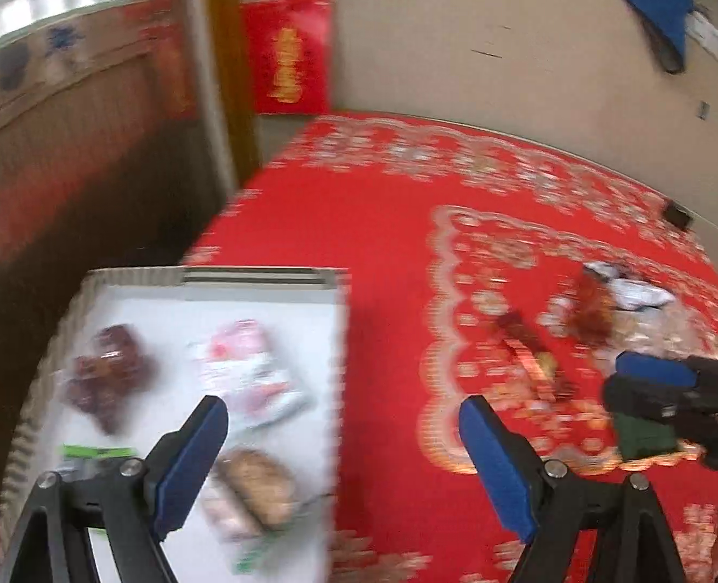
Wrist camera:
> From the camera's point of view, is the spot at pixel column 104, row 248 or the spot at pixel column 367, row 541 farther away?
[A] the spot at pixel column 104, row 248
[B] the spot at pixel column 367, row 541
[A] the spot at pixel column 104, row 248
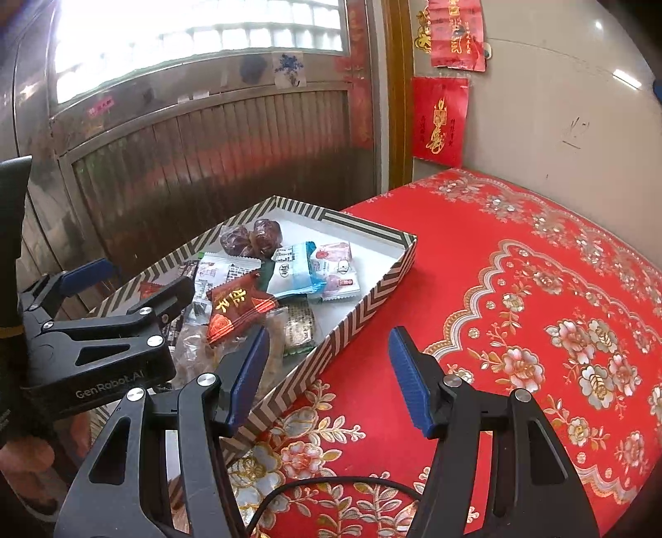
> From the camera's point of view, is the spot at pixel column 116, row 308 or the spot at pixel column 202, row 143 farther away?
[A] the spot at pixel column 116, row 308
[B] the spot at pixel column 202, row 143
[B] the spot at pixel column 202, row 143
